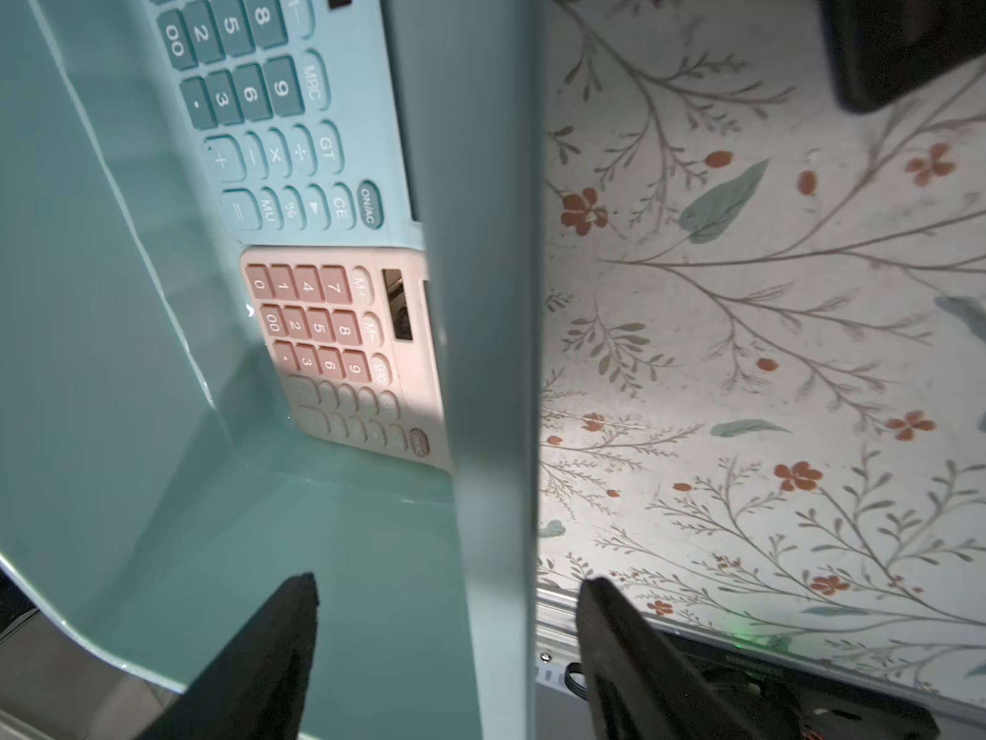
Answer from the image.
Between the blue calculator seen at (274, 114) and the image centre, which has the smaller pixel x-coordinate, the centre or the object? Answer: The object
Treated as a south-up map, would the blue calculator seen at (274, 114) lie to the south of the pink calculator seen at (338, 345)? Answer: Yes
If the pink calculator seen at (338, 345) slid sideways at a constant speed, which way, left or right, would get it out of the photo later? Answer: Right
